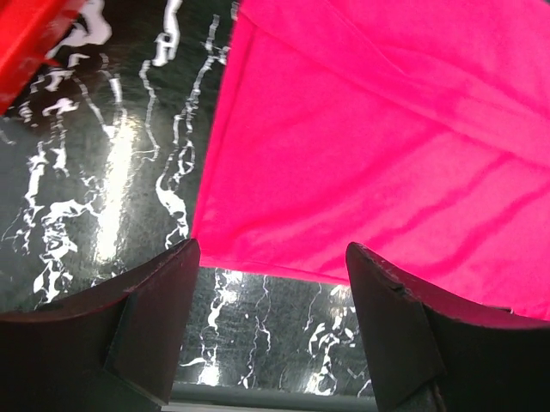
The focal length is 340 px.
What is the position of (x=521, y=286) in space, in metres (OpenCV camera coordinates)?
(0.268, 0.085, 0.363)

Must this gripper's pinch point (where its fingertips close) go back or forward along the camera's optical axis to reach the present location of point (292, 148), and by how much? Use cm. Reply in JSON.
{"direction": "forward", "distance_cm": 12.9}

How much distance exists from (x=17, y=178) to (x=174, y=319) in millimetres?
215

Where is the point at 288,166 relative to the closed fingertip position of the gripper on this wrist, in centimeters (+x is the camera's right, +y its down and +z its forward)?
(1.2, -5.5, 13.2)

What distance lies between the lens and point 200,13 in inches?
9.62

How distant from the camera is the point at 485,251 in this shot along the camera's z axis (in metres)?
0.343

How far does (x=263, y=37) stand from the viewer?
25.2 centimetres

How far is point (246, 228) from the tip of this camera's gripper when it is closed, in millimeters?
143

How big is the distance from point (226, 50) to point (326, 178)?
12.9 cm

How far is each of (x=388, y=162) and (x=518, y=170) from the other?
0.475ft

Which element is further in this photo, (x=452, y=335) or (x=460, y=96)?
(x=460, y=96)

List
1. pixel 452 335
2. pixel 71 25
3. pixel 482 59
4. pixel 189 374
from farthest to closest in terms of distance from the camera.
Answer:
1. pixel 189 374
2. pixel 482 59
3. pixel 71 25
4. pixel 452 335

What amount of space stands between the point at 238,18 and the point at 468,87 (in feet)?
0.675

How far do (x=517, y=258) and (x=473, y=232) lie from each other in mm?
70

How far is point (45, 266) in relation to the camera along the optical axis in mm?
268

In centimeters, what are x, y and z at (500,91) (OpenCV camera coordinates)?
(20.3, -10.7, 30.0)

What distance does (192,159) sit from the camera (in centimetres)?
27.0

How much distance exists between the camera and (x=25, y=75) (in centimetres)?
21.7

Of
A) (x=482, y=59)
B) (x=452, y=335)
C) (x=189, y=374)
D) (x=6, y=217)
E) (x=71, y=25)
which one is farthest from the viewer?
(x=189, y=374)

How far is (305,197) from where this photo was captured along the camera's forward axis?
29.1 centimetres

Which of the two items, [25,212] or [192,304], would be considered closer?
[25,212]

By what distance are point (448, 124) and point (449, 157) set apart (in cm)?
3.1

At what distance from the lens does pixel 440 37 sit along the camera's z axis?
280mm

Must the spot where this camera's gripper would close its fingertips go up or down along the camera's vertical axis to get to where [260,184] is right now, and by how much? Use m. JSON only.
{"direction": "up", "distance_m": 0.040}

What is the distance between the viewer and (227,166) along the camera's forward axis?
10.79 inches

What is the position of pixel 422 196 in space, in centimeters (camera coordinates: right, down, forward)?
(13.6, -1.2, 31.2)

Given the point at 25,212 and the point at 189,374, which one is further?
the point at 189,374
